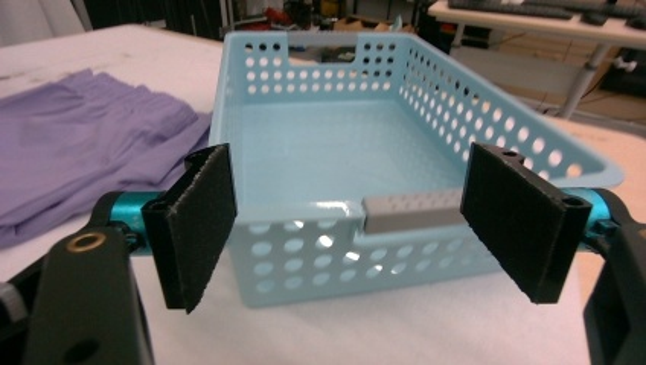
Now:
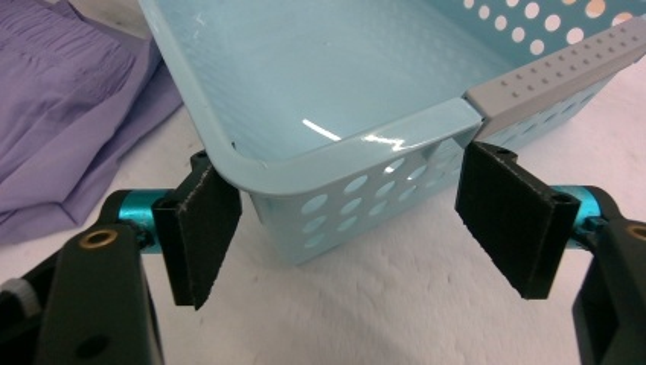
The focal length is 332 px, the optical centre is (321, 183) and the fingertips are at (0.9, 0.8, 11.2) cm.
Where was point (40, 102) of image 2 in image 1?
[141, 130]
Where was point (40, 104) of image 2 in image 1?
[141, 131]
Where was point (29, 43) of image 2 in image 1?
[126, 103]
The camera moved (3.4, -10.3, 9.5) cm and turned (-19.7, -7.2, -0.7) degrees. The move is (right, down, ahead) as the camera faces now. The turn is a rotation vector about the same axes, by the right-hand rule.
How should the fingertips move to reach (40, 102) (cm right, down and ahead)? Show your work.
Same point in image 1: (141, 130)
Lens distortion: small
With the camera's turn undone = (141, 130) rotated by (19.7, 7.2, 0.7) degrees = (175, 6)
Shift in x = 175 - 40 = 135 px
Pixels from centre = 175 - 321 = -146 px
Depth = (focal length · move right - pixels from centre · move ahead) / shift = (332 · 3.4 - (-146) · 9.5) / 135 = (1128.8 - (-1387)) / 135 = 2515.8 / 135 = 18.6 cm
Right of the camera ≈ -15.9 cm
Down from the camera ≈ -4.6 cm
From the fingertips = (right, down, depth) - fingertips = (-15.9, -4.6, 18.6) - (0.9, 0.8, 11.2) = (-16.8, -5.4, 7.4) cm
Between the fingers? no
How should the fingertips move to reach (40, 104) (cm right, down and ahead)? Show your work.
Same point in image 1: (141, 131)
Lens distortion: small
With the camera's turn undone = (141, 131) rotated by (19.7, 7.2, 0.7) degrees = (176, 7)
Shift in x = 176 - 40 = 136 px
Pixels from centre = 176 - 321 = -145 px
Depth = (focal length · move right - pixels from centre · move ahead) / shift = (332 · 3.4 - (-145) · 9.5) / 136 = (1128.8 - (-1377.5)) / 136 = 2506.3 / 136 = 18.4 cm
Right of the camera ≈ -15.8 cm
Down from the camera ≈ -4.5 cm
From the fingertips = (right, down, depth) - fingertips = (-15.8, -4.5, 18.4) - (0.9, 0.8, 11.2) = (-16.7, -5.3, 7.2) cm
Between the fingers? no
